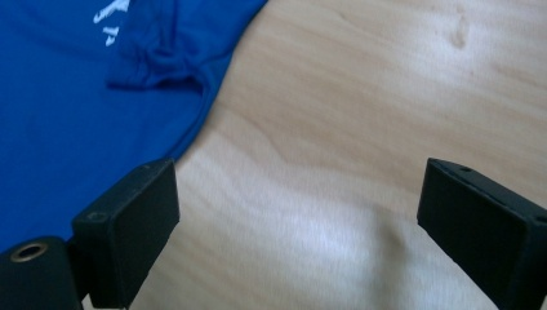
Checking the spot at (487, 154) against the spot at (385, 283), the farther from the camera turns out to be the spot at (487, 154).
Going straight from the spot at (333, 178) to the spot at (208, 131) covers 6.4cm.
Of the spot at (333, 178) and the spot at (252, 93), the camera is closer to the spot at (333, 178).
